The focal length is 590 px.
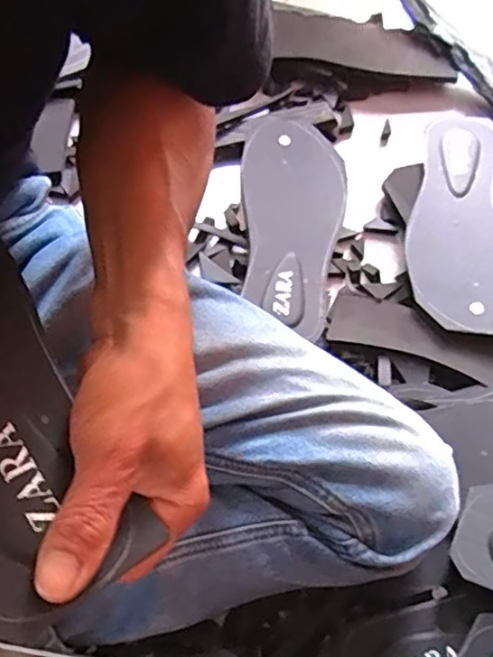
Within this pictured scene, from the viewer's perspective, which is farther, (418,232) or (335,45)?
(335,45)

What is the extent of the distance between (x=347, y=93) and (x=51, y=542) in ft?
2.034

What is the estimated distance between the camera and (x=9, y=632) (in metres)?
0.199

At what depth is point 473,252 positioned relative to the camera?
0.559 m

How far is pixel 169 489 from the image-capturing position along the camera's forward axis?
0.775ft

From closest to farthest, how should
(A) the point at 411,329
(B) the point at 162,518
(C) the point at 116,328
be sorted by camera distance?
(B) the point at 162,518 → (C) the point at 116,328 → (A) the point at 411,329

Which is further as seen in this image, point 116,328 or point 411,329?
point 411,329

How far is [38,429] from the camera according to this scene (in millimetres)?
238

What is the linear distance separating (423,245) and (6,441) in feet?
1.437

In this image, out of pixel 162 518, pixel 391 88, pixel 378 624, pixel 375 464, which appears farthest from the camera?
pixel 391 88

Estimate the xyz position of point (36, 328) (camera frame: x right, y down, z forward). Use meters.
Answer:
(-0.095, 0.001, 0.263)

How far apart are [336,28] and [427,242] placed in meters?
0.302

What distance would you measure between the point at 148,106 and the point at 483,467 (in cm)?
33.0

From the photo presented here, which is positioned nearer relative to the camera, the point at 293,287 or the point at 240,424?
the point at 240,424

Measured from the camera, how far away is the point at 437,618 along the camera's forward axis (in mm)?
394

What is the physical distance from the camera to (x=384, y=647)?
15.26 inches

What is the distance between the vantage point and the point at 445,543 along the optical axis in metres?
0.399

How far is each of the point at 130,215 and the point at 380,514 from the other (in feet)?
0.721

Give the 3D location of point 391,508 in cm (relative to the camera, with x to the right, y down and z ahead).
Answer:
(8.5, 10.7, 34.1)

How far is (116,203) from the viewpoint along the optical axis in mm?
299

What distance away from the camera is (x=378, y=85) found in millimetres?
686

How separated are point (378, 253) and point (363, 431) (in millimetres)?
283

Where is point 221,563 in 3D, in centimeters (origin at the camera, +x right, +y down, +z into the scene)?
(-1.6, 14.8, 35.5)
